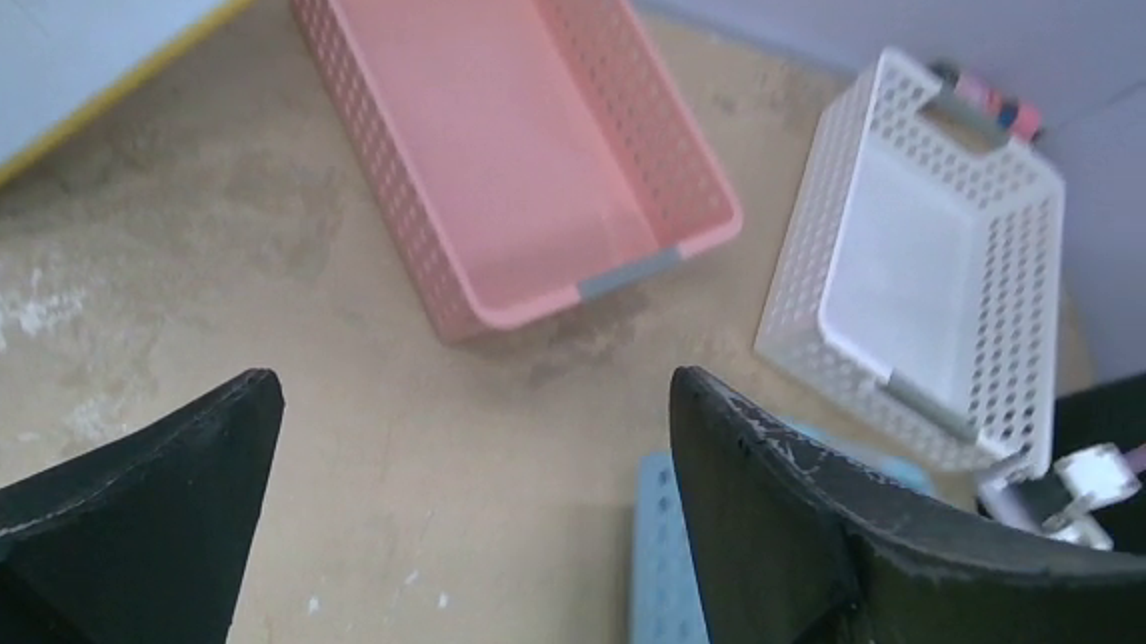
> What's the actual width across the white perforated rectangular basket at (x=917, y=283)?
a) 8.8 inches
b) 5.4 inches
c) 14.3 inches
a
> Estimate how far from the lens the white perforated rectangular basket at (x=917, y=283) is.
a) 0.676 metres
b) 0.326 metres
a
